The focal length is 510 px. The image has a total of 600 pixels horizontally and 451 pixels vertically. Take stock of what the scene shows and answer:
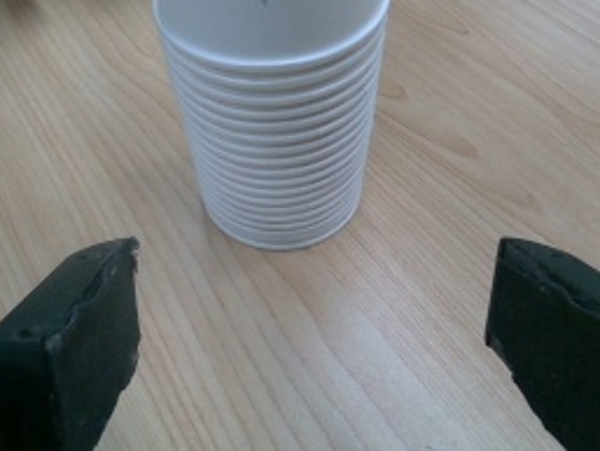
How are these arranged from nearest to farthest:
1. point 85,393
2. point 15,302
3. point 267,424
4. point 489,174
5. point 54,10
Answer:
point 85,393 → point 267,424 → point 15,302 → point 489,174 → point 54,10

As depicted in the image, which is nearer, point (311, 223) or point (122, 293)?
point (122, 293)

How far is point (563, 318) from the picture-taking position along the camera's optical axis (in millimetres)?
78

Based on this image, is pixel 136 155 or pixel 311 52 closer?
pixel 311 52

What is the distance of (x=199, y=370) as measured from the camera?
0.19 meters

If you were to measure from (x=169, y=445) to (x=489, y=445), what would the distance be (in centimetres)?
10.9

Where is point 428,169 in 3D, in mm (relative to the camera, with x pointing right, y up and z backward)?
(59, 26, -240)

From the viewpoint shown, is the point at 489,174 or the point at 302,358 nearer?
the point at 302,358

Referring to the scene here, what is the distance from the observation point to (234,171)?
18.0 centimetres

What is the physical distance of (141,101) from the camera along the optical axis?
0.879 feet

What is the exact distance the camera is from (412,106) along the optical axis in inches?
10.36

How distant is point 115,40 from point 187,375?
0.21m

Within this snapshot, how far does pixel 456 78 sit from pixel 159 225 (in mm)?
172

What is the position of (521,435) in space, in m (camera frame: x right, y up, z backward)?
(0.075, -0.072, -0.174)

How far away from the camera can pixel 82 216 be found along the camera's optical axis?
0.23 m

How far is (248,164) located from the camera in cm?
17.5

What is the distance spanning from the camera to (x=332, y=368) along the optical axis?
0.19m

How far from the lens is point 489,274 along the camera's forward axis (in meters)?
0.21

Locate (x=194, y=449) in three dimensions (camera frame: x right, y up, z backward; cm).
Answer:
(-3.6, -7.7, -17.1)

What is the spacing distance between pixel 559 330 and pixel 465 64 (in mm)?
231

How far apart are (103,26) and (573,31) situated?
10.70 inches

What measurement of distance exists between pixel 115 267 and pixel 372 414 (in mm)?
124

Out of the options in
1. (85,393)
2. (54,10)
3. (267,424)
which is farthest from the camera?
(54,10)
